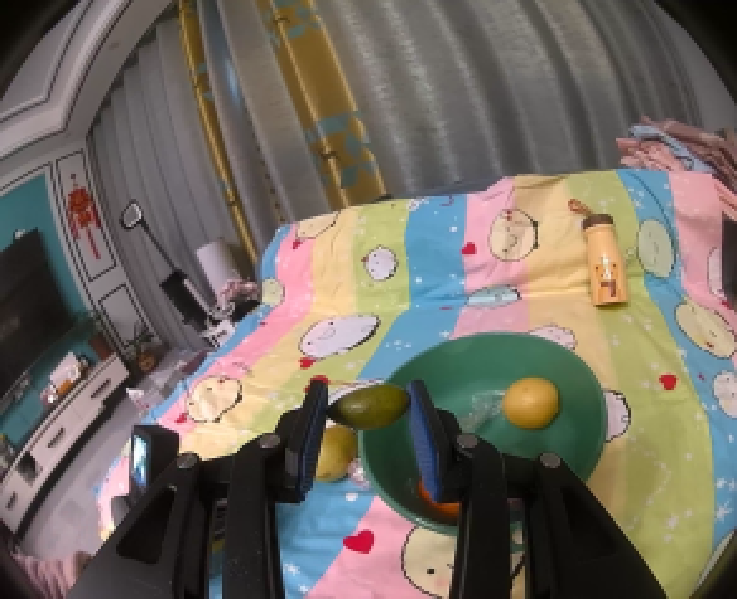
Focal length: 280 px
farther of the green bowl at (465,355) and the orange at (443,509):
the green bowl
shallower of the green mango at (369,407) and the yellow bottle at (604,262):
the green mango
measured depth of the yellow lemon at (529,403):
22.1 cm
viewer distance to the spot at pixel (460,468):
7.0 cm
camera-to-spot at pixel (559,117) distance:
57.7 cm
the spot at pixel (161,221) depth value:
139.1 cm
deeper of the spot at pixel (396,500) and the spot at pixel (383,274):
the spot at pixel (383,274)
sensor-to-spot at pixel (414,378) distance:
28.7 cm
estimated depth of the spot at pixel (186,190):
121.5 cm
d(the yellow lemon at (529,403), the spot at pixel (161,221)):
198.1 cm
